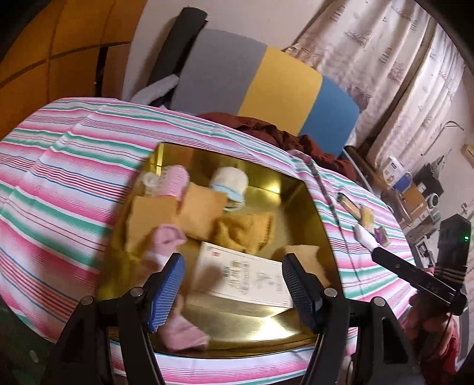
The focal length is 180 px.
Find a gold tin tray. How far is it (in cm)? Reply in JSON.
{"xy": [299, 189], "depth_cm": 33.7}
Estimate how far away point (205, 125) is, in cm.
44.3
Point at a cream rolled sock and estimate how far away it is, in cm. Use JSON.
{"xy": [231, 181], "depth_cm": 27.0}
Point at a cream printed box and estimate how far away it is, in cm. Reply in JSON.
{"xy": [246, 275], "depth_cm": 15.8}
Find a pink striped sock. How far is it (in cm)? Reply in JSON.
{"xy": [166, 246], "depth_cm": 15.5}
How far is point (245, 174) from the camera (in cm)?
32.3
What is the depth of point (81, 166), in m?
0.226
